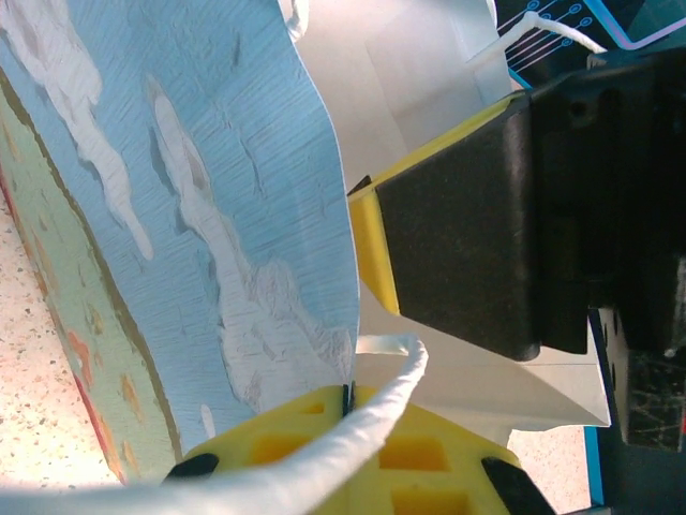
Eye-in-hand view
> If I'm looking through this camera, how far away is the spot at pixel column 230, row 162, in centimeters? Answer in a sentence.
The camera is separated from the spot at pixel column 230, row 162 by 10cm.
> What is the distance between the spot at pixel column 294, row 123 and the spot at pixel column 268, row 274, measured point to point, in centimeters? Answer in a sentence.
Between the spot at pixel column 294, row 123 and the spot at pixel column 268, row 274, the distance is 4cm.
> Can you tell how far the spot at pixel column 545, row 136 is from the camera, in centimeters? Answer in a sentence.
From the viewpoint of this photo, the spot at pixel column 545, row 136 is 8cm away.
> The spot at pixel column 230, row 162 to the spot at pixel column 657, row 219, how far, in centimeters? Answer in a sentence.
The distance from the spot at pixel column 230, row 162 to the spot at pixel column 657, row 219 is 9cm.
